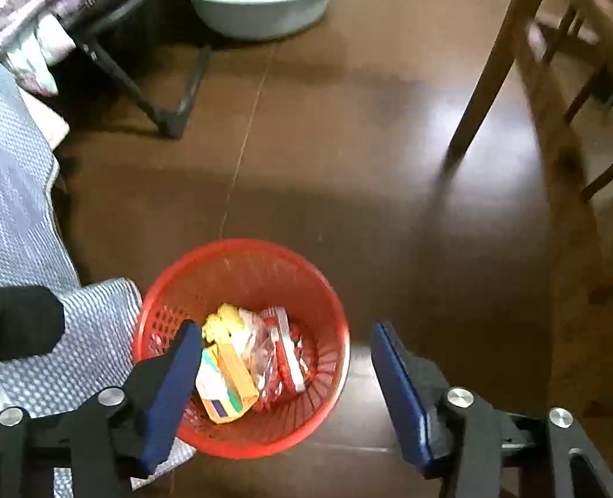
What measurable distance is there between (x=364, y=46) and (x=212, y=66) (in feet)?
1.08

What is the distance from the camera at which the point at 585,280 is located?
20.1 cm

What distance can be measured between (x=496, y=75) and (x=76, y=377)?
579 mm

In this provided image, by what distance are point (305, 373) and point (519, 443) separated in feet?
1.10

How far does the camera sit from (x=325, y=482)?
0.43m

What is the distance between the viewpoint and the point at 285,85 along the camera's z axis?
651 mm

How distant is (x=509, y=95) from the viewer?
631 millimetres

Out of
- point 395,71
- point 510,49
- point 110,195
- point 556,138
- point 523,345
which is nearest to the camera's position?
point 556,138

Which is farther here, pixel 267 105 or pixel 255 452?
pixel 267 105

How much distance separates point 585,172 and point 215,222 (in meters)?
0.50

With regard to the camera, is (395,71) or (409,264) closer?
(409,264)

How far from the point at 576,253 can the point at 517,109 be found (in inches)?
21.75

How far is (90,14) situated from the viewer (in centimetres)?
34.0

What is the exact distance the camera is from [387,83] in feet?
2.12

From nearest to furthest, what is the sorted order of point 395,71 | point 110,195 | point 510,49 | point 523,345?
point 510,49 → point 523,345 → point 110,195 → point 395,71

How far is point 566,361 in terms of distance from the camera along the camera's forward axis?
199 mm

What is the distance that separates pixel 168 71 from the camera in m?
0.69

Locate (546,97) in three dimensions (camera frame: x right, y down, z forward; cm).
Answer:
(23.1, -14.0, 26.7)

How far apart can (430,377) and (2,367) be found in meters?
0.23

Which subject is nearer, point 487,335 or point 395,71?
point 487,335

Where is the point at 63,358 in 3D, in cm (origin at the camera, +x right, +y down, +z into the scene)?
(-18.0, 8.4, 21.7)

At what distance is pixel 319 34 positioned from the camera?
70.2 cm

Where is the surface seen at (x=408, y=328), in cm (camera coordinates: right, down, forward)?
(14.7, 11.4, 49.6)
